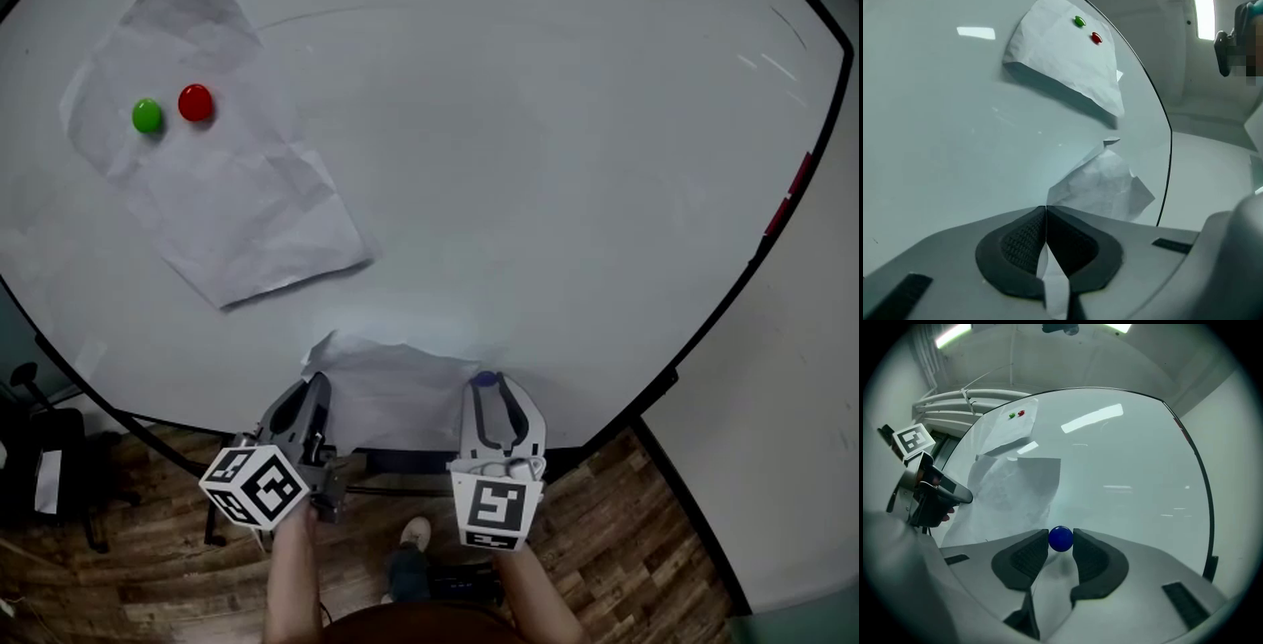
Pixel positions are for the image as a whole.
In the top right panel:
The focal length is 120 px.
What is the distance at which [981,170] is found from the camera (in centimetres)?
9.1

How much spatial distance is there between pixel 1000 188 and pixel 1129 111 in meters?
0.277

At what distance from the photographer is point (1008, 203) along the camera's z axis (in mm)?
105

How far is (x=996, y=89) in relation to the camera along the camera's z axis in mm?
94

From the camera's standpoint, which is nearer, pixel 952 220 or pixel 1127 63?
pixel 952 220

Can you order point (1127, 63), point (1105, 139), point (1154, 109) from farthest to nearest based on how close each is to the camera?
point (1154, 109), point (1127, 63), point (1105, 139)

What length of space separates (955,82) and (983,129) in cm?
5.4

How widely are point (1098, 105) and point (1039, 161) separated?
0.129 meters

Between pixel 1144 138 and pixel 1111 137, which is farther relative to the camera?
pixel 1144 138

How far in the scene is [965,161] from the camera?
0.270 ft

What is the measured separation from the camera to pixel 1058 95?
135 millimetres

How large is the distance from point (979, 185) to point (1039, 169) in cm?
6.0

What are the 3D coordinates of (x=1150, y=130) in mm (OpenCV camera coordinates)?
(250, -77, 311)

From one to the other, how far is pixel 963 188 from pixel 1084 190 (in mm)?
125

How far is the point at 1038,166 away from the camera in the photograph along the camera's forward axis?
4.80 inches

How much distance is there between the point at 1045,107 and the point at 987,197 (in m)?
0.109

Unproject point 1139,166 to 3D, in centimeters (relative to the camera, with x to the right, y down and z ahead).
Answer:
(17.2, 1.6, 25.8)

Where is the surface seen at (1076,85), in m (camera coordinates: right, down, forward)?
(0.020, -0.094, 0.138)

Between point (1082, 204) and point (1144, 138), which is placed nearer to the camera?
point (1082, 204)

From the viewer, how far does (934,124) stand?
0.064 metres

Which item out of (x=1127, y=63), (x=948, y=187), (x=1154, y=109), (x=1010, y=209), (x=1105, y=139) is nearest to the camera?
(x=948, y=187)

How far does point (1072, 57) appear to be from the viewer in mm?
141

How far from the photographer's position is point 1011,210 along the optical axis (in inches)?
4.19
